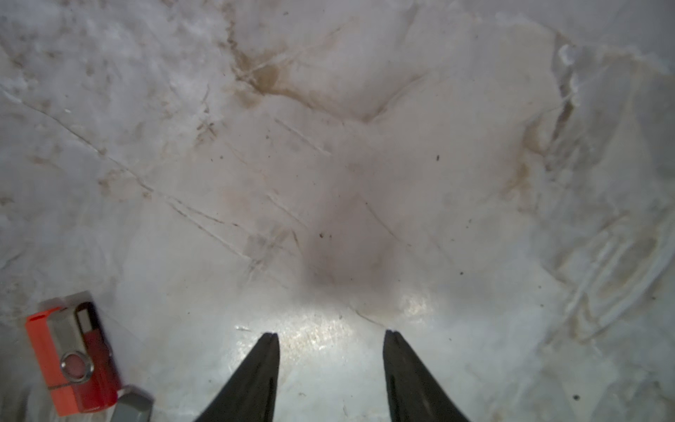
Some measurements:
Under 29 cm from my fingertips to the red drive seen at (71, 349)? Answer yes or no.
Yes.
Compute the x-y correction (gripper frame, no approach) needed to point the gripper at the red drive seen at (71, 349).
13.7 cm to the left / 2.8 cm down.
